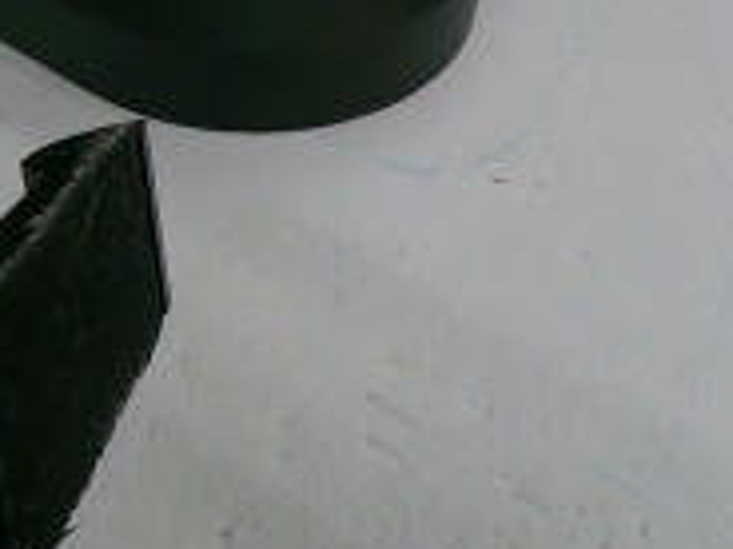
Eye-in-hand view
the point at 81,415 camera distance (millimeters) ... 90
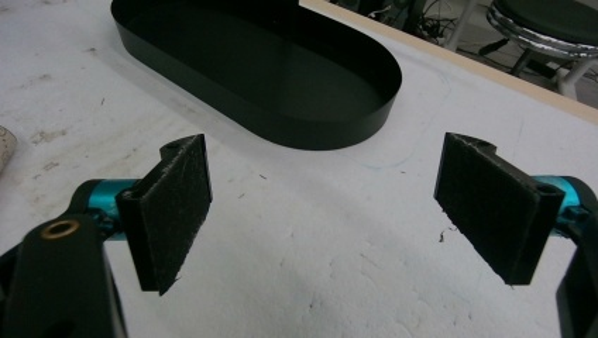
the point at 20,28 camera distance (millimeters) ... 298
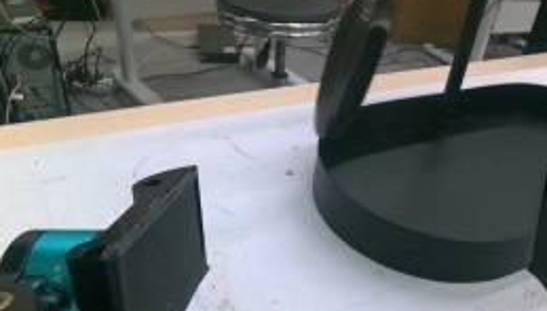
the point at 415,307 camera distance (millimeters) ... 217
